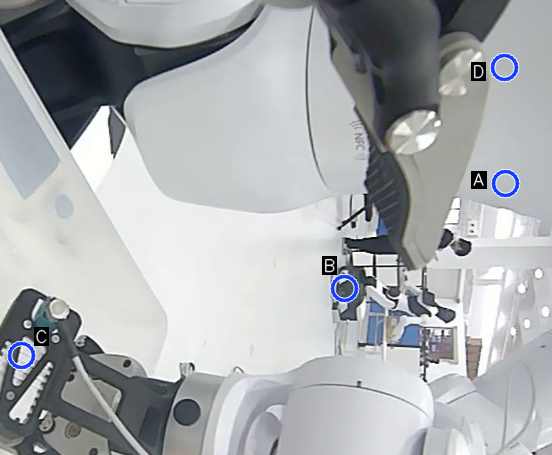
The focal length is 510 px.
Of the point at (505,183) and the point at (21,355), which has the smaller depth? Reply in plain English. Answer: That would be the point at (21,355).
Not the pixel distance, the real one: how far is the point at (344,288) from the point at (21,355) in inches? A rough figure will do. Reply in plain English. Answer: Around 143 inches.
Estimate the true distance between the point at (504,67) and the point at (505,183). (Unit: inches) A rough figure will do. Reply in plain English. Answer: About 4 inches apart.
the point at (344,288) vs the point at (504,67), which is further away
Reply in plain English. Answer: The point at (344,288) is the more distant one.
